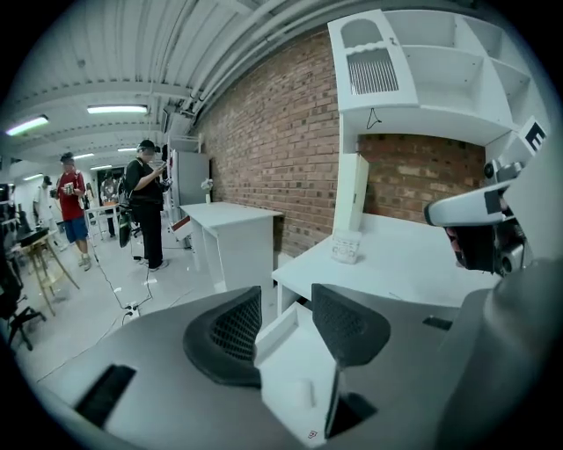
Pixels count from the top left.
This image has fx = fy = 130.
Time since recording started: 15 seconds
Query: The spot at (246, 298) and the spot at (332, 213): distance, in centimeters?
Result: About 85 centimeters, straight-line.
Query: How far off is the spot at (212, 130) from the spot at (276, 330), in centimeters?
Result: They're about 262 centimeters apart.
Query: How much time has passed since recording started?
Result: 15 seconds have passed since recording started.
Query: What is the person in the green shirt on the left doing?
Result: The person on the left is wearing a red top, not a green one, and is standing up.
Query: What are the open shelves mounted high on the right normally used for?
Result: They are normally used for storing or displaying things.
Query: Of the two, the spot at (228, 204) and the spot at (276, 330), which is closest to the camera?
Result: It's the spot at (276, 330).
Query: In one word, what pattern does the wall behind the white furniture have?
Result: Brick
